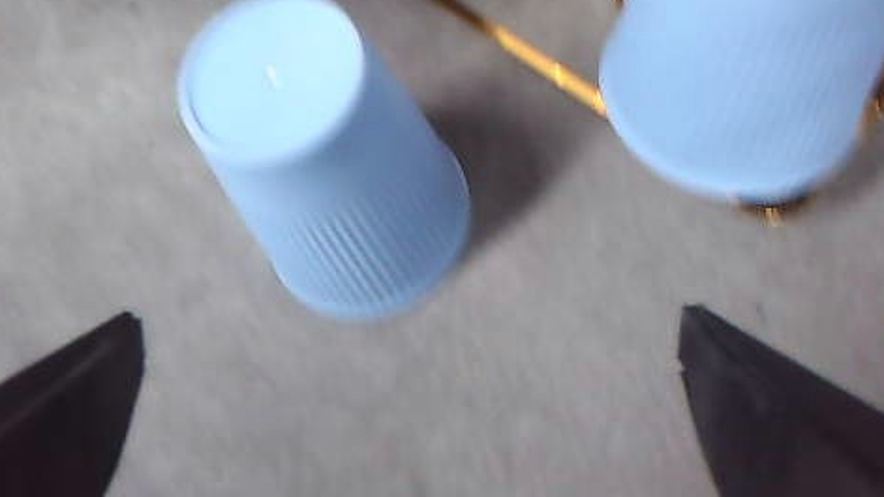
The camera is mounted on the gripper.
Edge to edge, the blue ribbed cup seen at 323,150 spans 6cm.
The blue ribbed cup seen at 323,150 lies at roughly 23cm from the camera.
